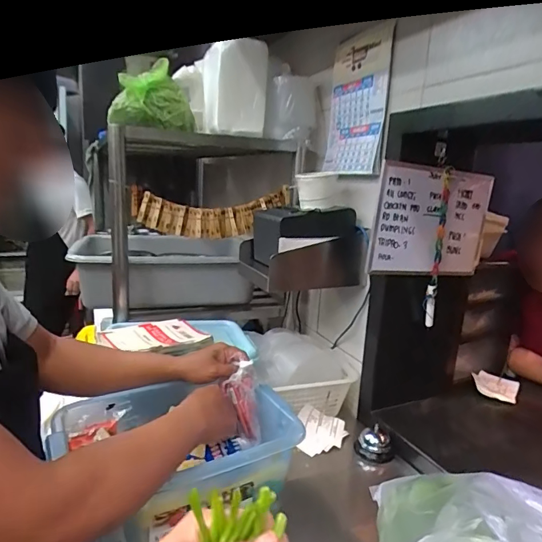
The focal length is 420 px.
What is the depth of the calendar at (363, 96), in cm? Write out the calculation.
Endpoints: (368, 29), (351, 175)
Actual size ≈ 33.6 cm
Size in pixels = √((368 - 351)² + (175 - 29)²) = 147 px
Depth = focal length × actual size / size in pixels = 420 × 33.6 / 147 = 96.0 cm
